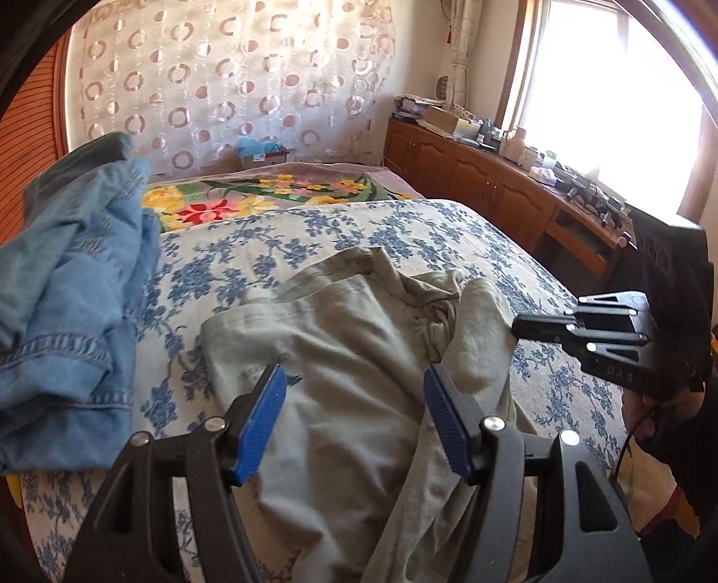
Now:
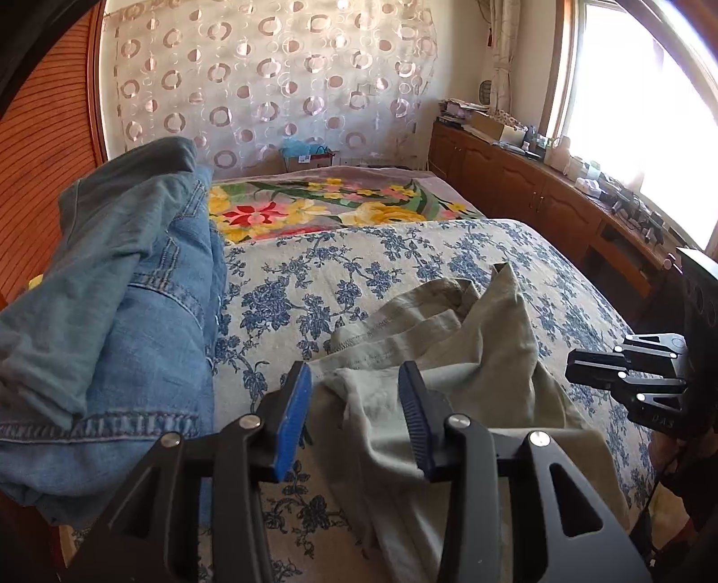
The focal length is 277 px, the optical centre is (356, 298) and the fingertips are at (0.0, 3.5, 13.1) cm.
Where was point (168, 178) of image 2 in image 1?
[107, 166]
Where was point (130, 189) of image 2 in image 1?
[78, 178]
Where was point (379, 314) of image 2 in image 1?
[290, 282]
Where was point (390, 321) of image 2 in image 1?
[300, 287]
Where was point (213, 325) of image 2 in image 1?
[140, 292]
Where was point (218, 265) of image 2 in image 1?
[150, 244]
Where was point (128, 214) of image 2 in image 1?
[74, 195]
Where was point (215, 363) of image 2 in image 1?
[142, 328]
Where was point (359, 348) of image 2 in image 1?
[264, 307]
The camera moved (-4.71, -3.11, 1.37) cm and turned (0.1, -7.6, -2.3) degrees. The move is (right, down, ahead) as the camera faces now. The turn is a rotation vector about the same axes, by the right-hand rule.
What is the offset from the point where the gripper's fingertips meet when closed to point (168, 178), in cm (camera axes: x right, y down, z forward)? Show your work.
Same point in image 1: (107, 166)
Lens distortion: too large to triangulate
Depth by eye ~ 14.3 cm
Right of the camera ~ -12.9 cm
Down from the camera ~ -8.2 cm
From the fingertips = (right, down, depth) - fingertips = (-12.9, -8.2, 14.3) - (0.0, 3.5, 13.1) = (-12.9, -11.7, 1.2) cm
Between the fingers? no
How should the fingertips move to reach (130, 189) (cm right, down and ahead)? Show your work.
Same point in image 1: (78, 178)
Lens distortion: too large to triangulate
Depth by eye ~ 13.3 cm
Right of the camera ~ -15.8 cm
Down from the camera ~ -7.6 cm
From the fingertips = (right, down, depth) - fingertips = (-15.8, -7.6, 13.3) - (0.0, 3.5, 13.1) = (-15.8, -11.1, 0.2) cm
Between the fingers? no
